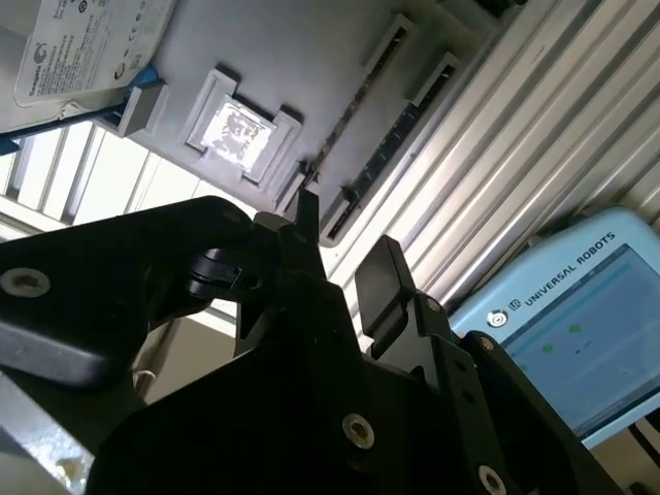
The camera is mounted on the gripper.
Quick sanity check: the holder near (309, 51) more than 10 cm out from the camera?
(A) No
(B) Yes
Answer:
(B)
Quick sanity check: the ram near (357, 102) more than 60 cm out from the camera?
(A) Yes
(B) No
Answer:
(B)
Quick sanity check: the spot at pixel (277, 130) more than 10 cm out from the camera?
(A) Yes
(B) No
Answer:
(A)
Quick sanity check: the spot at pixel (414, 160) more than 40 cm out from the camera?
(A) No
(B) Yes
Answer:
(A)
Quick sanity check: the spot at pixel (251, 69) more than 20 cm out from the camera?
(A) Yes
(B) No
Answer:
(A)
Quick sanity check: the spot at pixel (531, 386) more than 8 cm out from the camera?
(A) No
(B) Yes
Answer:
(B)
